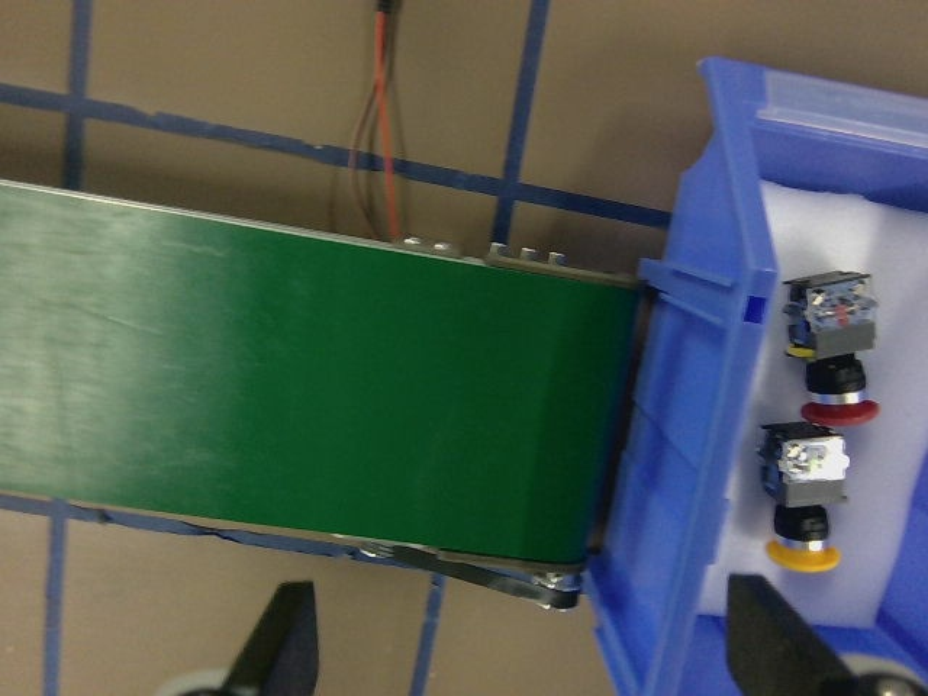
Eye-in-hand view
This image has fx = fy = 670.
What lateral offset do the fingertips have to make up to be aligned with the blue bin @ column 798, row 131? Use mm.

142 millimeters to the right

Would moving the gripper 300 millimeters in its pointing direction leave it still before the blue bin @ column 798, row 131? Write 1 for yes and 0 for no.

0

